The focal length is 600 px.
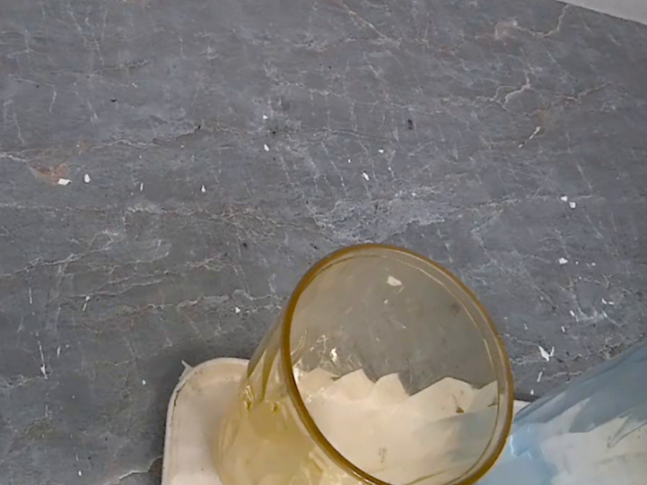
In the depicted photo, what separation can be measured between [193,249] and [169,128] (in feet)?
0.280

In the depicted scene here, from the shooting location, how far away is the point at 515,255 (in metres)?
0.460

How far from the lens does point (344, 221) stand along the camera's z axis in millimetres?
417

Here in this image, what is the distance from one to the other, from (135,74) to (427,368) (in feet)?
0.904

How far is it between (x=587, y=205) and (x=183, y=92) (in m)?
0.311

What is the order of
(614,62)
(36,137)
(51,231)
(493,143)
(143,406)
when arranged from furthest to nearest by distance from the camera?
(614,62) → (493,143) → (36,137) → (51,231) → (143,406)

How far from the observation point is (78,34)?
1.324ft

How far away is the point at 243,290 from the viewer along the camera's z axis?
14.22 inches

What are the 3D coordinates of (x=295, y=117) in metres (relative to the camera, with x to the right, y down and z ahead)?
(-0.024, -0.080, 0.443)

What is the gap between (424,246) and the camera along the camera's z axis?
433 millimetres

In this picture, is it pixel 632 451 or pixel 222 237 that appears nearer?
pixel 632 451

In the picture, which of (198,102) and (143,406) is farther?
(198,102)

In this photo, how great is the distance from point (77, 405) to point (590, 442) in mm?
237

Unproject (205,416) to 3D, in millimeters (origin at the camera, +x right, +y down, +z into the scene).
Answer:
(-63, 87, 310)

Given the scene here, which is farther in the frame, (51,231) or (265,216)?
(265,216)

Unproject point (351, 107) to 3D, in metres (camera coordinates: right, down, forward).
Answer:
(0.015, -0.089, 0.468)

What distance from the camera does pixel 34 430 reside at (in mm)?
273

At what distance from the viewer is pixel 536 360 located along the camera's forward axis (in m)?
0.422

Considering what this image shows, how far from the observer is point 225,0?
1.546 ft

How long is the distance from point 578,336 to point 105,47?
14.46 inches

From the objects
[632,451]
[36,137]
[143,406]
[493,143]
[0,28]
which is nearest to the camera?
[632,451]

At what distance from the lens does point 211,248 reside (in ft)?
1.200

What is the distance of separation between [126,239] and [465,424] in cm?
21.4
